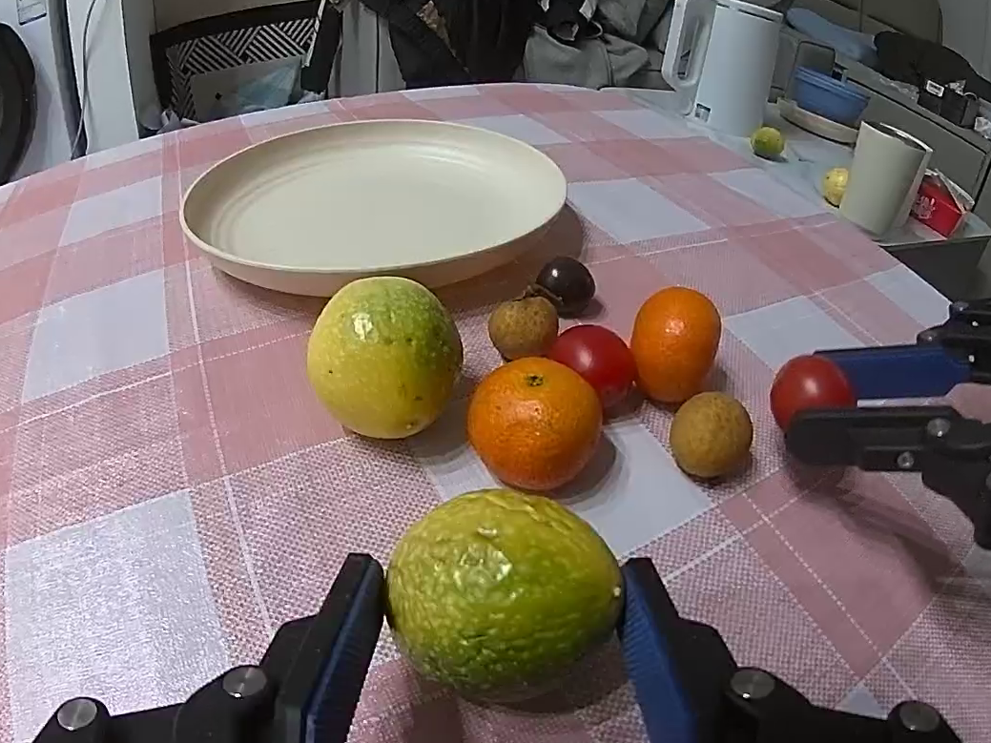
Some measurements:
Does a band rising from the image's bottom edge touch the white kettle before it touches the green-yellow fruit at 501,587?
no
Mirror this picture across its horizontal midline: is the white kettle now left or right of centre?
right
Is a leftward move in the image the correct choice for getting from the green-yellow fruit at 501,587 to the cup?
no
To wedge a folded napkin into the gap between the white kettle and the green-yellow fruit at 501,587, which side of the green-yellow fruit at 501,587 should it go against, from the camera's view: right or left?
right
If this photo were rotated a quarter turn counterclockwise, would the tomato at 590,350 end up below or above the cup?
below
